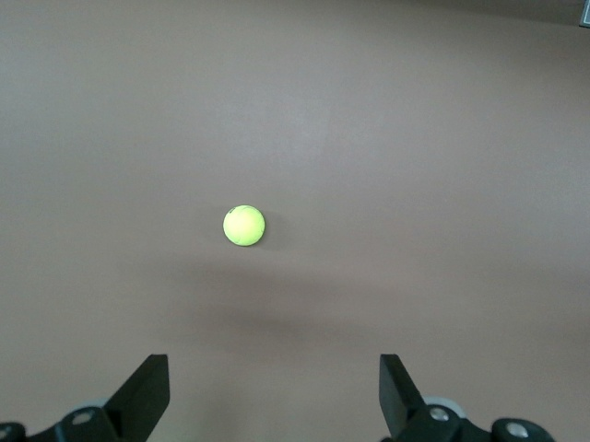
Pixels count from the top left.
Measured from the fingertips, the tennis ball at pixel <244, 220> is 40.8 centimetres away.
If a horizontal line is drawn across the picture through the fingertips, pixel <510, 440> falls below it.
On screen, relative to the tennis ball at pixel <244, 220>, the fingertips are lower.
